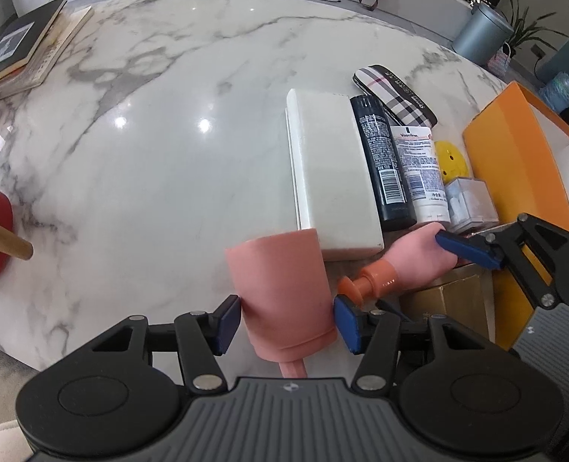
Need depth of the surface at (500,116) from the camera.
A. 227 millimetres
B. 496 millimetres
A
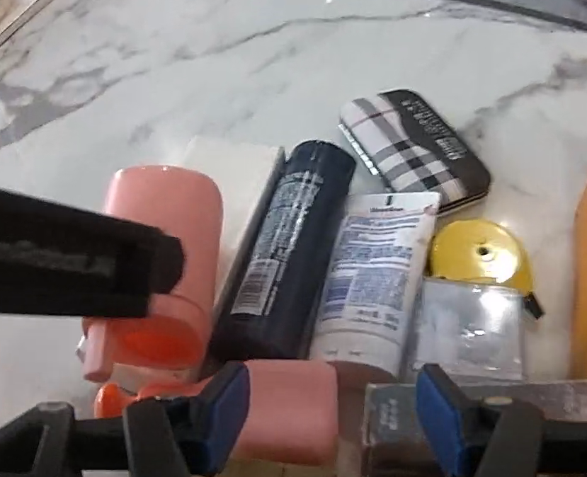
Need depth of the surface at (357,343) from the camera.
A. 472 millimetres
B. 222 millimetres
B
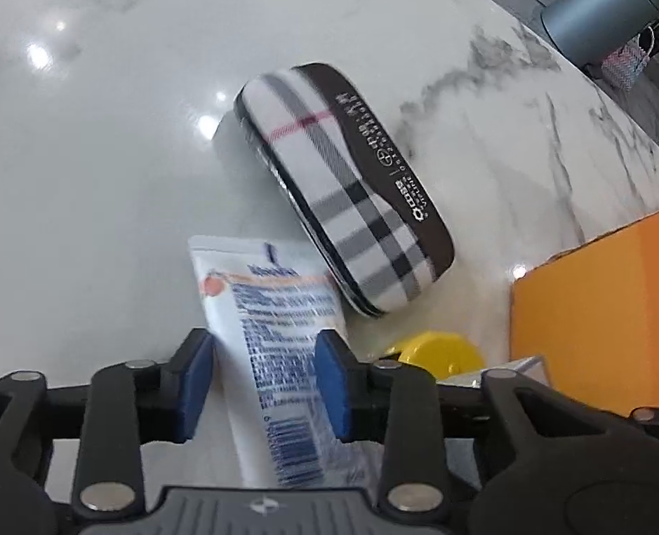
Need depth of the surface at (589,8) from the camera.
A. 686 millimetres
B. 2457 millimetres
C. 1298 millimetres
C
